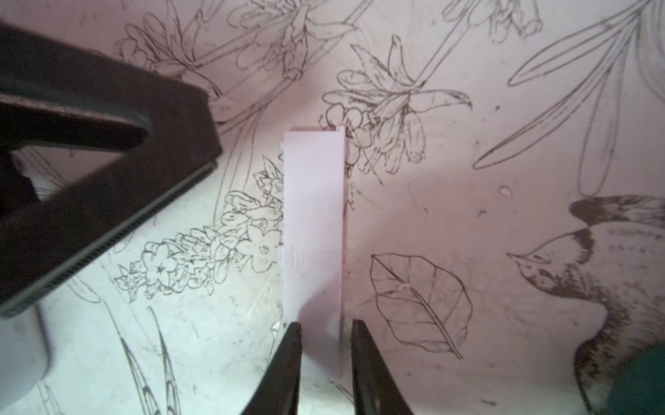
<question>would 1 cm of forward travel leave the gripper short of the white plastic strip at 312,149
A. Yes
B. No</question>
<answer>A.</answer>
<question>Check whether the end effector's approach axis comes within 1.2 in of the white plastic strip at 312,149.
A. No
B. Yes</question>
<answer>A.</answer>
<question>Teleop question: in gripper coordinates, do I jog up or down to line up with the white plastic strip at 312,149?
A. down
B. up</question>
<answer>B.</answer>
